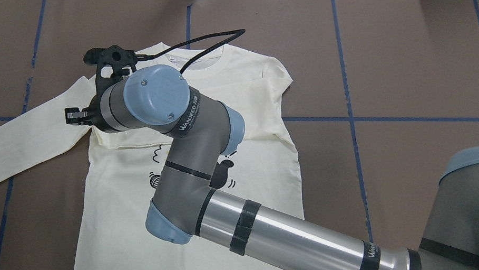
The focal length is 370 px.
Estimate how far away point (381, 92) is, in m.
0.93
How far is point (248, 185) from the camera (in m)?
0.84
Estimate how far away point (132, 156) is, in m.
0.86
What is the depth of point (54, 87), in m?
0.93
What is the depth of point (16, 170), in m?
0.84
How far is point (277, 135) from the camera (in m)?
0.87
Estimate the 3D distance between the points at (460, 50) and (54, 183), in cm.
108.9
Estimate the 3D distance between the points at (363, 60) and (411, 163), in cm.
29.7
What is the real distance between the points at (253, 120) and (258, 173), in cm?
13.1
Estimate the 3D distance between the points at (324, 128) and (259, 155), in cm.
18.0
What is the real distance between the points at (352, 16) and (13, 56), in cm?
91.5
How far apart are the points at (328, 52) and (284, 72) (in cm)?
14.9
